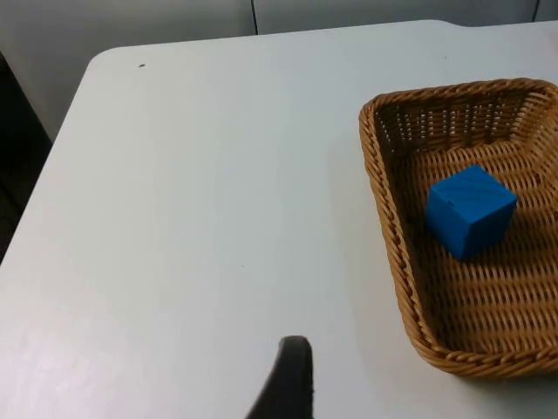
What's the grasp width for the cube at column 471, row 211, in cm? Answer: 7.3 cm.
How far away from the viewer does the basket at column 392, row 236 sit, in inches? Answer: 16.7 in.
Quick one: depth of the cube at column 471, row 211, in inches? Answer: 17.0 in.
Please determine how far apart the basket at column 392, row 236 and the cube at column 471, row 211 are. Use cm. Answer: 6.8 cm.
